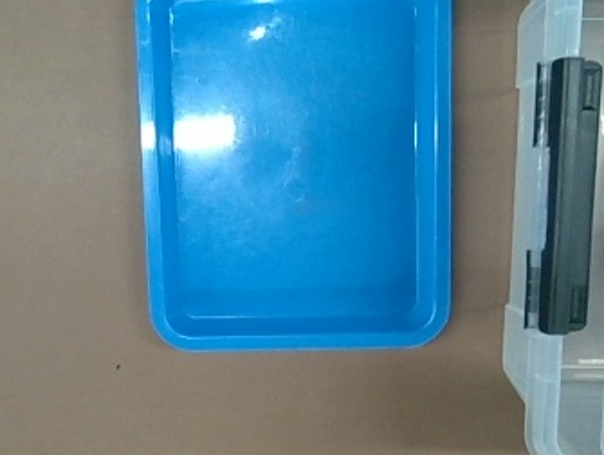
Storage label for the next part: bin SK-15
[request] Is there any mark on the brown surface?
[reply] Yes, there is a tiny dark speck on it near the lower left.
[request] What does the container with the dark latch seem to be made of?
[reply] Clear plastic
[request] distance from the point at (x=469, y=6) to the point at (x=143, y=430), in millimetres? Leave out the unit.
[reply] 484
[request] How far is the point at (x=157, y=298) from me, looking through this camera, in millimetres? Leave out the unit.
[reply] 615
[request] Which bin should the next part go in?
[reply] Bin SK-15
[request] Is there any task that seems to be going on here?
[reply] None clear, maybe setting up containers
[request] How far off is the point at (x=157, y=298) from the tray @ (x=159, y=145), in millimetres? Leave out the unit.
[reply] 134
